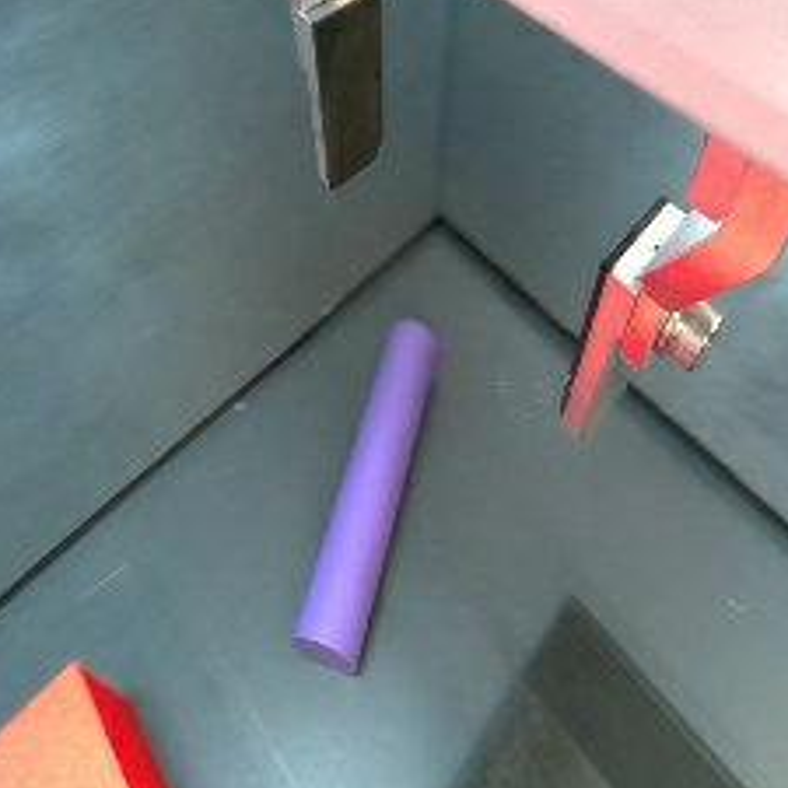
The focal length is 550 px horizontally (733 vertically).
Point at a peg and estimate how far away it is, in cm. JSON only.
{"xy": [369, 492], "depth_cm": 27.4}
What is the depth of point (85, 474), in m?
0.30
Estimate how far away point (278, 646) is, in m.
0.28
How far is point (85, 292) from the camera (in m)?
0.30
